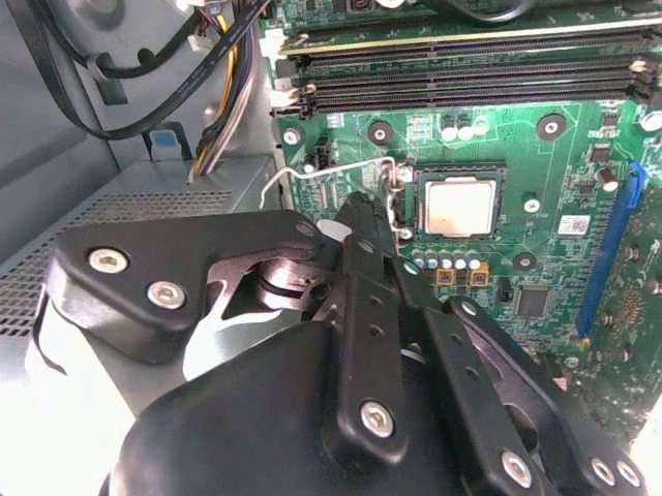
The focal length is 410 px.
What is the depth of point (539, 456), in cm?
8.9
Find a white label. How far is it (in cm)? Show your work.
Position in the image: (573, 224)
Edges: (560, 225), (589, 225)
Apparent size = 589 - 560 = 29 px
True size ~ 1.4 cm
Distance from the camera = focal length * true size / apparent size = 410 * 1.4 / 29 = 19.8 cm
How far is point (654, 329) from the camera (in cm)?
16.6
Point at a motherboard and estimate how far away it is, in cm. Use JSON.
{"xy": [504, 142], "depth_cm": 18.8}
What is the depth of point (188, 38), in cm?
18.1
